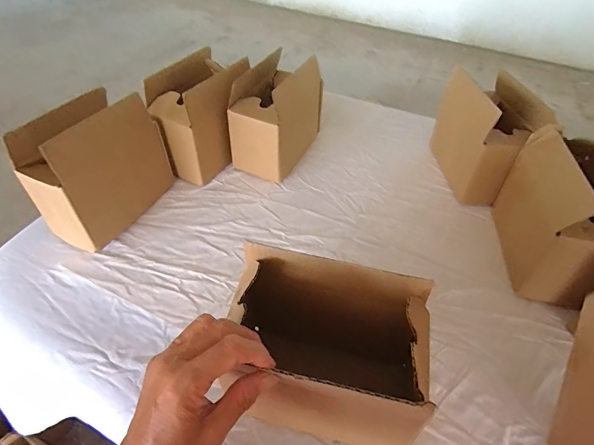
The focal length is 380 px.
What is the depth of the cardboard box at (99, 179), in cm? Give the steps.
Edge pixels: (27, 194), (158, 128)
Real size: about 22.2 cm
Size in the image = sqrt((158 - 27)^2 + (194 - 128)^2) = 147 px
Distance = focal length * real size / size in the image = 380 * 22.2 / 147 = 57.4 cm
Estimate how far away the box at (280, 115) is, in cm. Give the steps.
Edge pixels: (277, 49), (277, 183)
Real size: about 23.3 cm
Size in the image = 183 - 49 = 134 px
Distance = focal length * real size / size in the image = 380 * 23.3 / 134 = 66.1 cm
